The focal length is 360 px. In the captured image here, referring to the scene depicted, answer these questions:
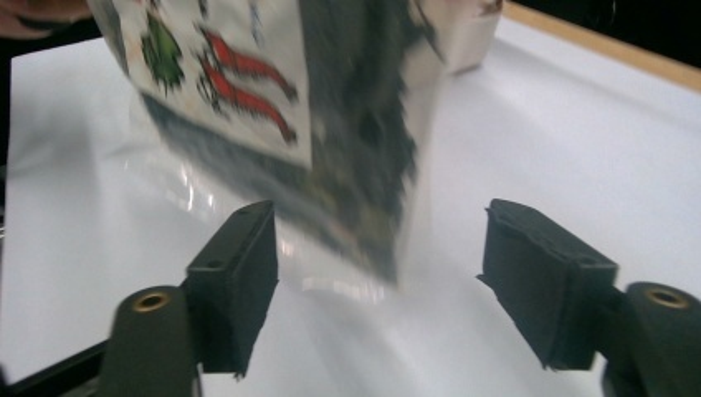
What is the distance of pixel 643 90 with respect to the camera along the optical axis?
31.6 cm

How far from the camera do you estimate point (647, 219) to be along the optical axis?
0.703ft

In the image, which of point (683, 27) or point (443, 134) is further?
point (683, 27)

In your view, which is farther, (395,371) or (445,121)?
(445,121)

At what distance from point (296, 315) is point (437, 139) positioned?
0.544 feet

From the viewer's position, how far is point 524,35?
399mm

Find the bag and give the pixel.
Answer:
(331, 124)

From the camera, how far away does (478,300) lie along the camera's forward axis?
179 millimetres

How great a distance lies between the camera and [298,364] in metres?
0.16

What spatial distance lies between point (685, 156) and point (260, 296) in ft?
1.03

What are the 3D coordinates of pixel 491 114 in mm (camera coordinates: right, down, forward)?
(115, -68, 292)

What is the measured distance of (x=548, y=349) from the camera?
76mm

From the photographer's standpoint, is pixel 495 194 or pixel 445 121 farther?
pixel 445 121

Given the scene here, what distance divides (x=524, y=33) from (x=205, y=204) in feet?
1.27

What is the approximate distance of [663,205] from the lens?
0.22 metres

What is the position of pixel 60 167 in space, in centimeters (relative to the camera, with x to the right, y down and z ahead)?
(-20.4, -2.1, 25.1)

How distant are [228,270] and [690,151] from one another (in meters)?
0.33

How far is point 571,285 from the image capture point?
2.70 inches
